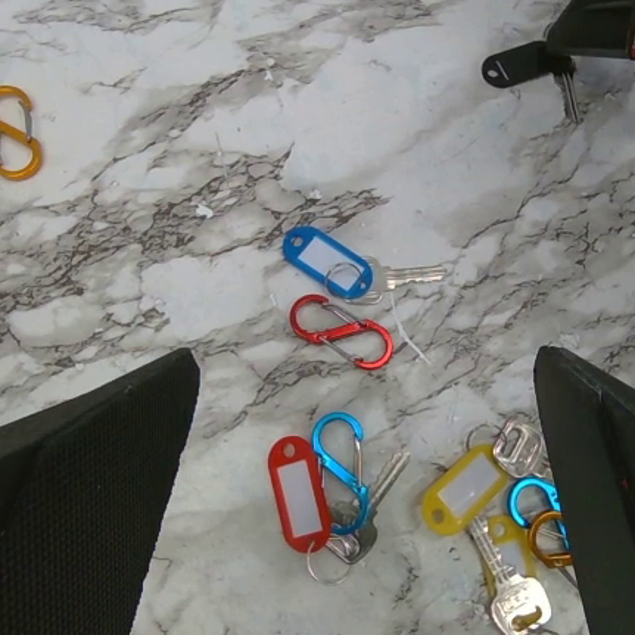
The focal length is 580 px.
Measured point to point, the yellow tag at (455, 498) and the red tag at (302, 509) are 6.6 centimetres apart.
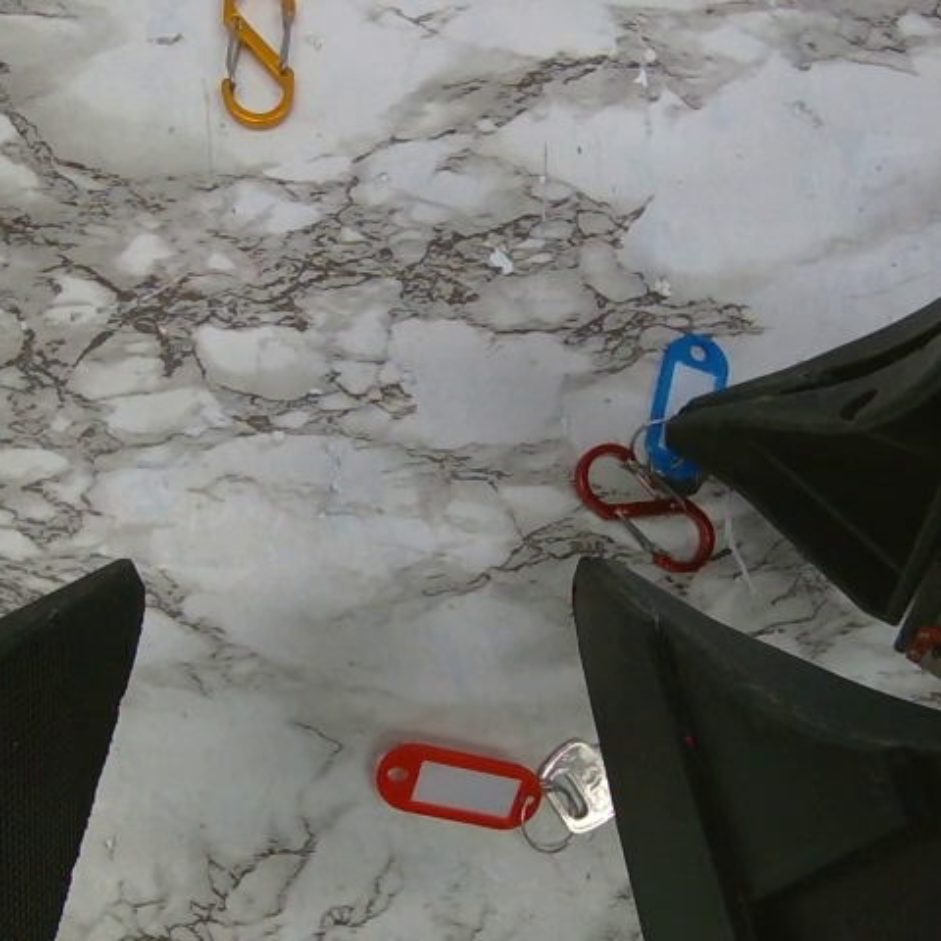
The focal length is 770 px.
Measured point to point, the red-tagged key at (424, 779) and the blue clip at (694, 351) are 16.1 centimetres apart.
